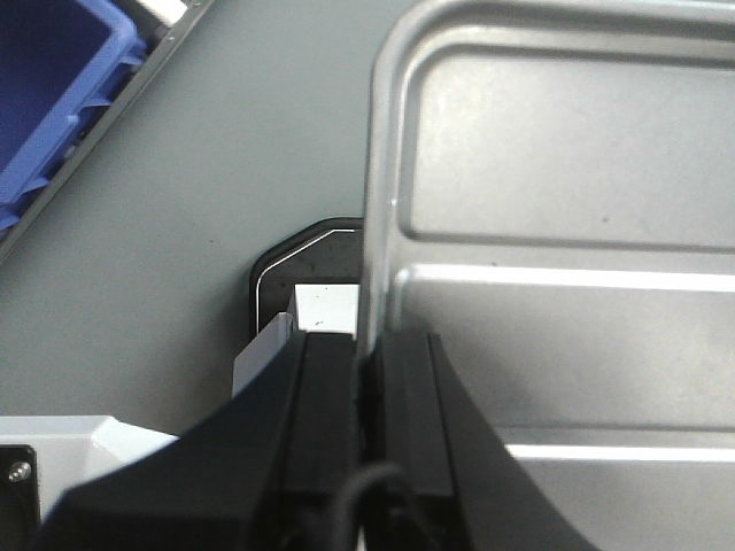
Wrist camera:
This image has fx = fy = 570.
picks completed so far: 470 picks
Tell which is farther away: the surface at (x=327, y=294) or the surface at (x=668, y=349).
the surface at (x=327, y=294)
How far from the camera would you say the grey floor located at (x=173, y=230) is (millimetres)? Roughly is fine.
939 millimeters
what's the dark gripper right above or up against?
the rim of the grey metal tray
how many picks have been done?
470 picks
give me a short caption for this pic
gripper over the edge of a metal tray
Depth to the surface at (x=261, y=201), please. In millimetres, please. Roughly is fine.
934 millimeters
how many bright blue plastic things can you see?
there's one, in the top left corner.
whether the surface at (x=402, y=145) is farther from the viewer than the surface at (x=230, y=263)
nope
